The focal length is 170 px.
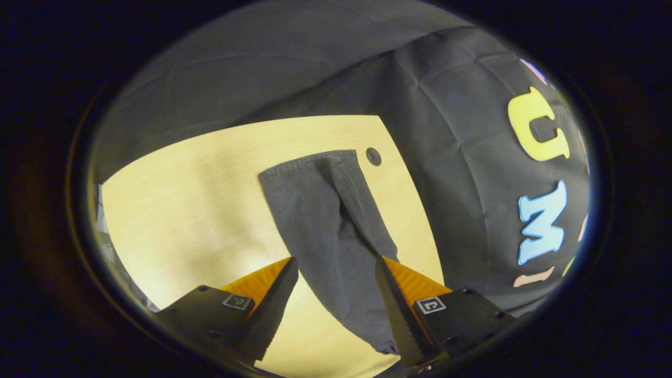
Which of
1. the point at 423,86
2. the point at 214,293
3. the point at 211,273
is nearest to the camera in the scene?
the point at 214,293

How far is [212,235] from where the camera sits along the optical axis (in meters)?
0.205

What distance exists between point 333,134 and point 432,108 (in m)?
0.458

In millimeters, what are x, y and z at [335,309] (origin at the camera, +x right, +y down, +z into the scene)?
(2, 270, 261)

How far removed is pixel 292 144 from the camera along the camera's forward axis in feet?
0.999

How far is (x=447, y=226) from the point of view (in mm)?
594

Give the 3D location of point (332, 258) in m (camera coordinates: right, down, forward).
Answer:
(-0.005, 0.133, 0.273)

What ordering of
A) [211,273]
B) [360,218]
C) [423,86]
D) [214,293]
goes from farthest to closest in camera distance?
[423,86], [360,218], [211,273], [214,293]

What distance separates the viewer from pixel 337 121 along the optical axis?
37.4cm

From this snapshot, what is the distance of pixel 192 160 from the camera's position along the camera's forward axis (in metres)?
0.209

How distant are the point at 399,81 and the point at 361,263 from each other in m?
0.749

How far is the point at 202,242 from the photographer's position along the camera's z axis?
0.193 m

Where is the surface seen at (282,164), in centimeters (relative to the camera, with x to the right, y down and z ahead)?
(-9.2, -5.4, 28.0)

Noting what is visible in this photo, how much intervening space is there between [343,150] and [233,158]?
0.722ft

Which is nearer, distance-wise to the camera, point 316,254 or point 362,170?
point 316,254

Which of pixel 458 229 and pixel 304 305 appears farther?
pixel 458 229

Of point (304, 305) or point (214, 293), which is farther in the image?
point (304, 305)

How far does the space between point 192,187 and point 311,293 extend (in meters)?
0.299

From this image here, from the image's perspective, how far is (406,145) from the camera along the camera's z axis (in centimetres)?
62.5

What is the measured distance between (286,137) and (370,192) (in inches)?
8.70

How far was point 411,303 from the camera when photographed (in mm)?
67

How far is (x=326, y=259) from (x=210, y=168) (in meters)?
0.268

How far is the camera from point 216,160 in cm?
23.1
